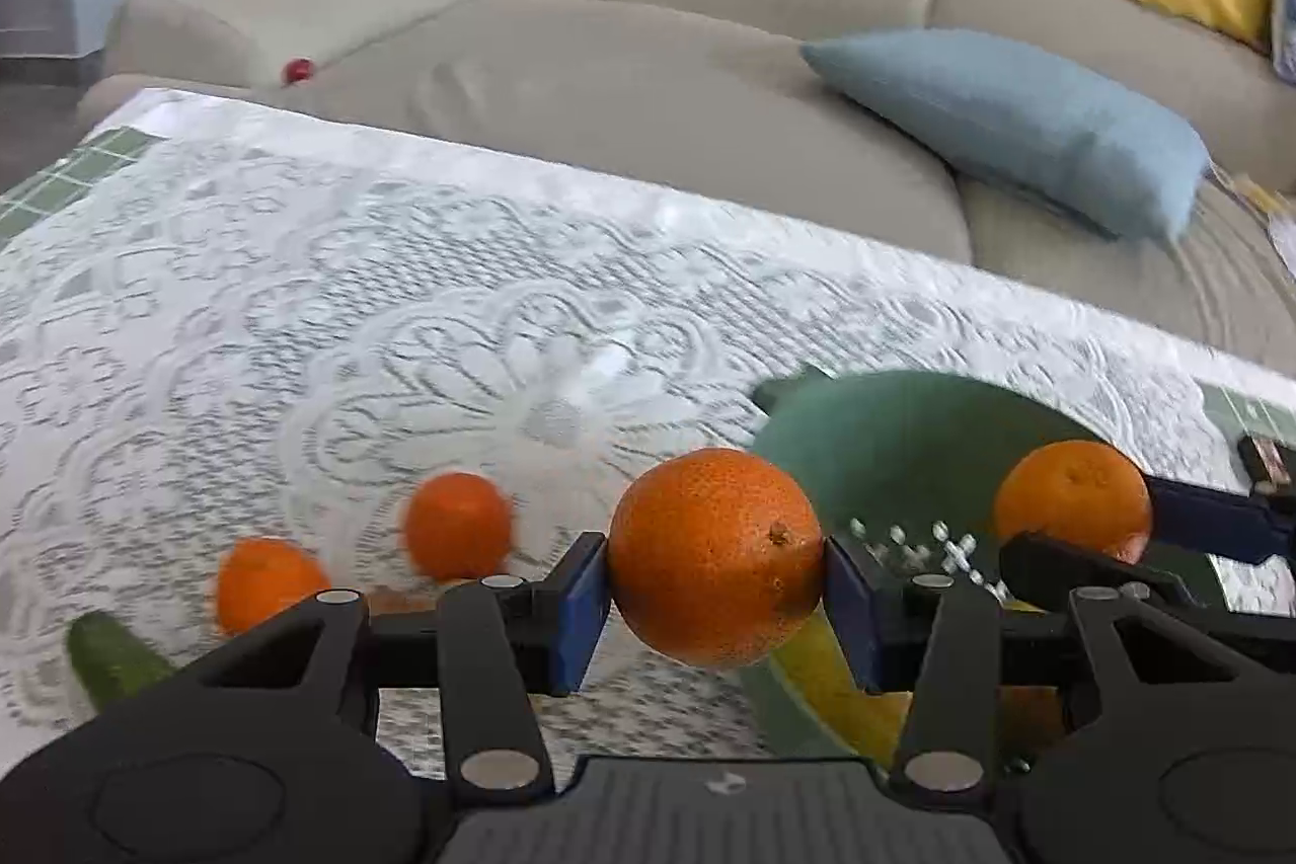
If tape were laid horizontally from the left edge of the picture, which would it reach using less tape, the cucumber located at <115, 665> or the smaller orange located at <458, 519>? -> the cucumber
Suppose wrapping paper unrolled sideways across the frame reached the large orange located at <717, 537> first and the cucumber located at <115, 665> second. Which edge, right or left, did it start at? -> right
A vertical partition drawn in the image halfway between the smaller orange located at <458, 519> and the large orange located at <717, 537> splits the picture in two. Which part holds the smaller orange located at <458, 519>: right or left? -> left
